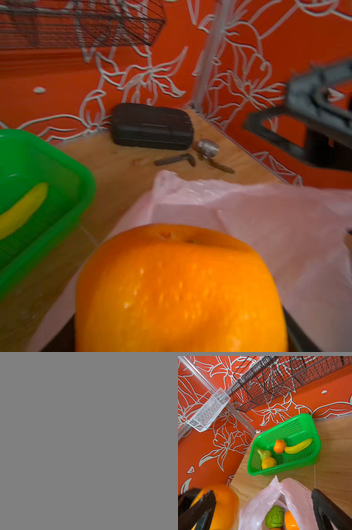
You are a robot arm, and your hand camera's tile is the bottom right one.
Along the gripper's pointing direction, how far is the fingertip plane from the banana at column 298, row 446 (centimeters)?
35.6 cm
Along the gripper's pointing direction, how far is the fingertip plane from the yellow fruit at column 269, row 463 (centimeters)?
32.5 cm
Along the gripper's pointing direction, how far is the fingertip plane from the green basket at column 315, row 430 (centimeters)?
30.9 cm
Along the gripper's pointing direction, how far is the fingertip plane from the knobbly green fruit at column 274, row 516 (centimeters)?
13.5 cm
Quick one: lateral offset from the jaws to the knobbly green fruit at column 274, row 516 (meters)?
Right by 0.040 m
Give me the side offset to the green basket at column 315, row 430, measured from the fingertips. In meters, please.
Right by 0.211 m
